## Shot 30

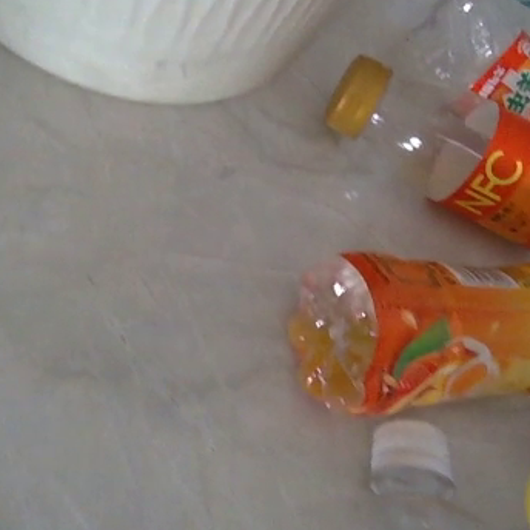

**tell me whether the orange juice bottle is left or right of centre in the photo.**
Right

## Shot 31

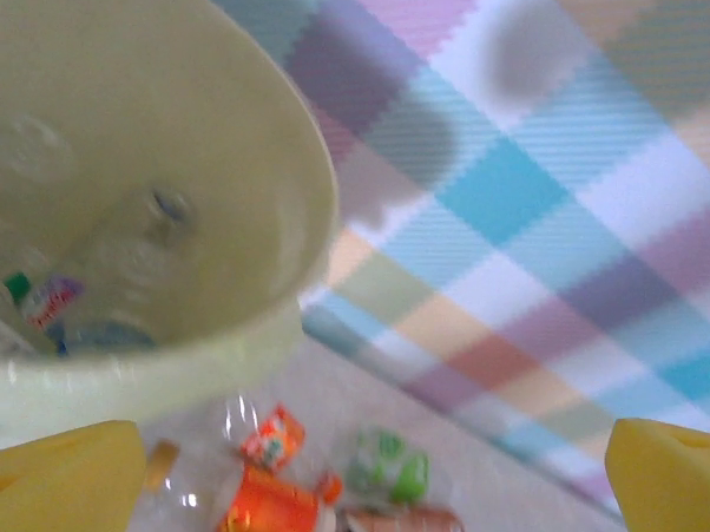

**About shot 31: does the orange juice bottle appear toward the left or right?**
Left

